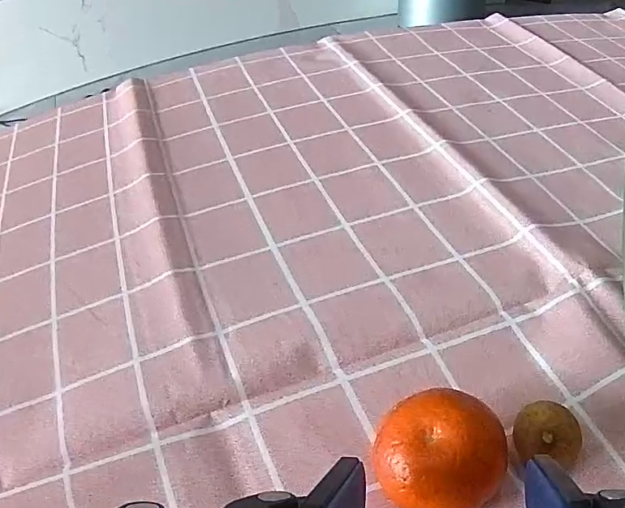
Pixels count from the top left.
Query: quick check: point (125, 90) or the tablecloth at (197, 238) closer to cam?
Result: The tablecloth at (197, 238).
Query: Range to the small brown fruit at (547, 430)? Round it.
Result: About 18cm.
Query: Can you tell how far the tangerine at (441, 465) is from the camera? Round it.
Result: About 17cm.
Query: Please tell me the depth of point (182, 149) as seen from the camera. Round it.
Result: About 38cm.
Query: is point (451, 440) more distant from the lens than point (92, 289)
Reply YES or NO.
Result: NO.
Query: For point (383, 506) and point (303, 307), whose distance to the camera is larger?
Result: Point (303, 307).
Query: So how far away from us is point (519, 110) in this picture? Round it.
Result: About 39cm.
